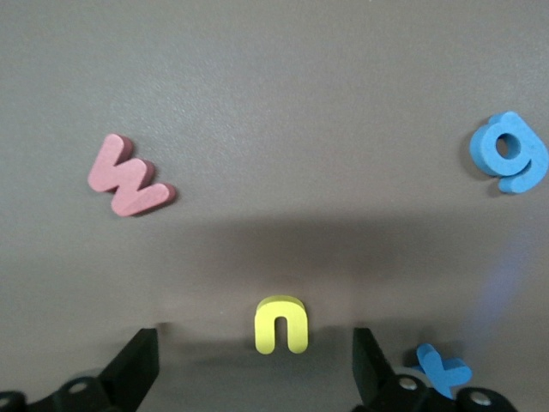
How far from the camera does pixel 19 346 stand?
15.4 centimetres

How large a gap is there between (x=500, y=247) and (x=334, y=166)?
0.279ft

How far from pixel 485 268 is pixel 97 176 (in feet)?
0.580

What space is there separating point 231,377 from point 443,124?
0.150 meters

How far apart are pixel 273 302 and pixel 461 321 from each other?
8.9cm

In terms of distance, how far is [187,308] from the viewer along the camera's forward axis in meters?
0.153

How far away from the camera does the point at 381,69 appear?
0.470 ft

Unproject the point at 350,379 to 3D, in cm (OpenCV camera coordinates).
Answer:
(3.5, 8.0, 15.6)

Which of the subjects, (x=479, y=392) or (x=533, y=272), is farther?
(x=533, y=272)

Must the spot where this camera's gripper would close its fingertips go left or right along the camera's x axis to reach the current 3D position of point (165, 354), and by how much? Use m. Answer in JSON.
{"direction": "left", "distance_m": 0.042}

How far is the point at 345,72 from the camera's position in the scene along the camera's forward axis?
0.470 ft

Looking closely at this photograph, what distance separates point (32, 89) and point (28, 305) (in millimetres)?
97

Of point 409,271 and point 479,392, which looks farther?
point 409,271

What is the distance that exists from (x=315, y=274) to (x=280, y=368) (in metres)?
0.048

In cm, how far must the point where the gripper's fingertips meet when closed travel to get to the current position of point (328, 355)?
3.6

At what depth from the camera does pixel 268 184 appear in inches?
5.81

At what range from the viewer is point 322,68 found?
0.143 meters

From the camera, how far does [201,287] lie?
0.152 m

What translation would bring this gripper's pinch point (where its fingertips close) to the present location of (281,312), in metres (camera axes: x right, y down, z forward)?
(0.012, -0.018, -0.020)

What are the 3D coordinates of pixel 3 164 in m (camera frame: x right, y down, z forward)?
(-0.121, -0.020, 0.146)

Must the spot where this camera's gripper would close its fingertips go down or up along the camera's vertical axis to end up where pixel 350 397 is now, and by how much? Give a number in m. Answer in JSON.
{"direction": "down", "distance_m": 0.027}

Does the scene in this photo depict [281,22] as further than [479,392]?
Yes

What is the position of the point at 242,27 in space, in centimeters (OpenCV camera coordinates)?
(-1.5, -7.8, 14.1)

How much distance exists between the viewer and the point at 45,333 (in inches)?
6.05

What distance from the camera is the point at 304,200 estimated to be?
148 mm
